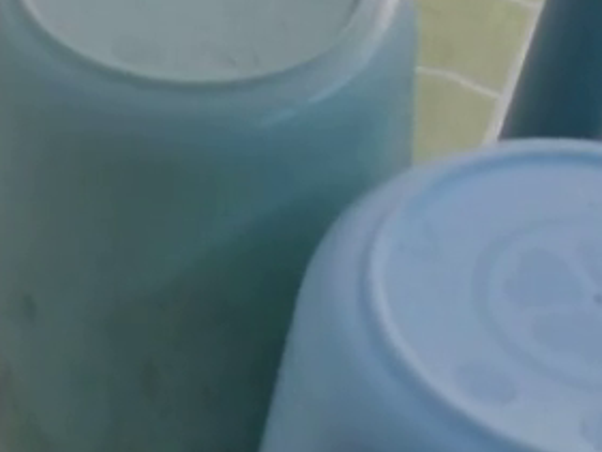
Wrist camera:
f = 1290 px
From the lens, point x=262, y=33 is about 163 mm away.
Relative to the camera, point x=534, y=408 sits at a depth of 123 mm.
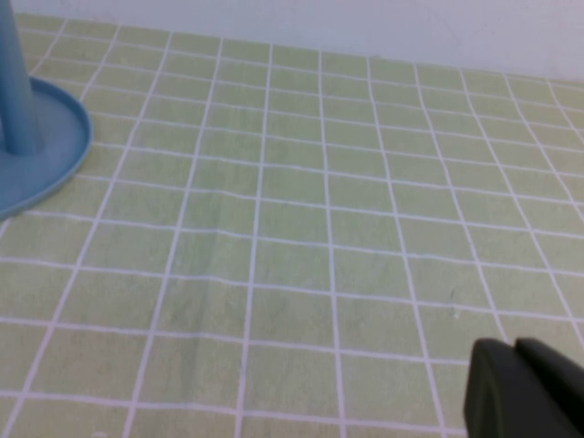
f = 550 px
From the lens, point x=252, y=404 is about 276 mm away.
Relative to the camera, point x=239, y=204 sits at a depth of 382 mm.
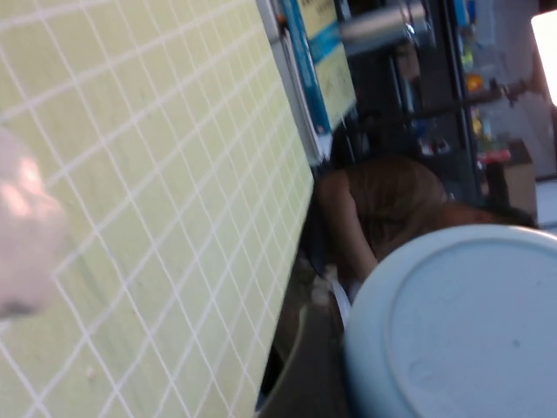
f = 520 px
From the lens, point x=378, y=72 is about 2244 mm away.
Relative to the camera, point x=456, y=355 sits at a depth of 88 mm.
